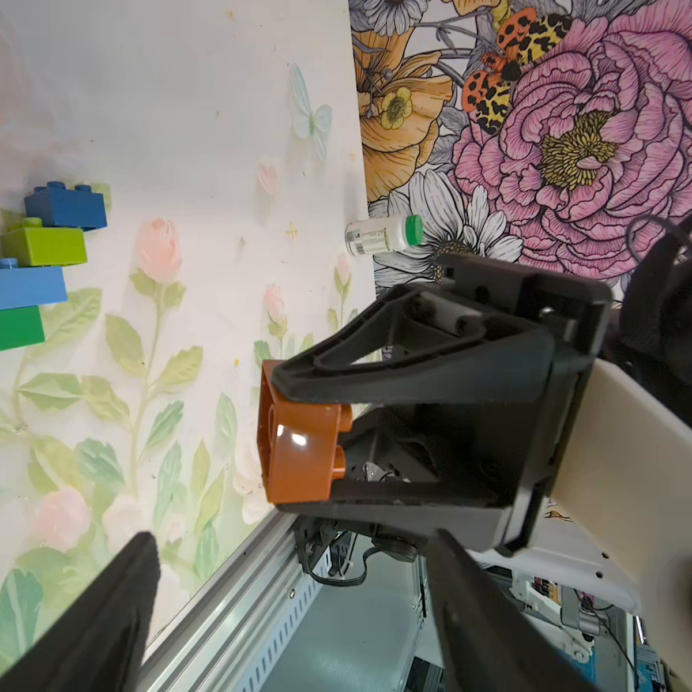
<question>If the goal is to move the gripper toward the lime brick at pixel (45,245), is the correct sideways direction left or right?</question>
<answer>Left.</answer>
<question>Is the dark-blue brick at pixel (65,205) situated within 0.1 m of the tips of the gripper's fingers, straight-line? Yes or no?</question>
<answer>No.</answer>
